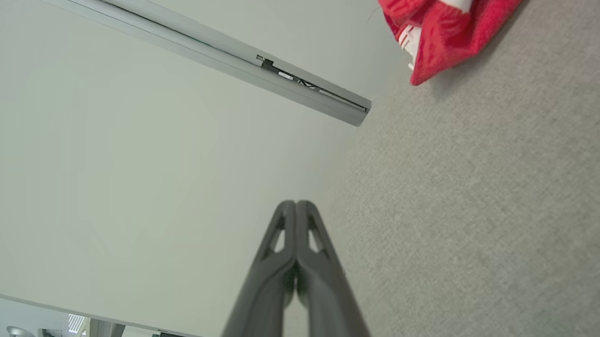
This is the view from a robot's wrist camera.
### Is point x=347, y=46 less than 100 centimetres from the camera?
Yep

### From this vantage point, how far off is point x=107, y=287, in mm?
Roughly 991 millimetres

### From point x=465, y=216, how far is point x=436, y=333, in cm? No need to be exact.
Roughly 7 centimetres

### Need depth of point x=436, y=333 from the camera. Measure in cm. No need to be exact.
Roughly 18 centimetres

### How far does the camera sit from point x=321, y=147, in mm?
Roughly 760 millimetres

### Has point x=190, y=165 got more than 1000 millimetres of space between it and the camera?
Nope

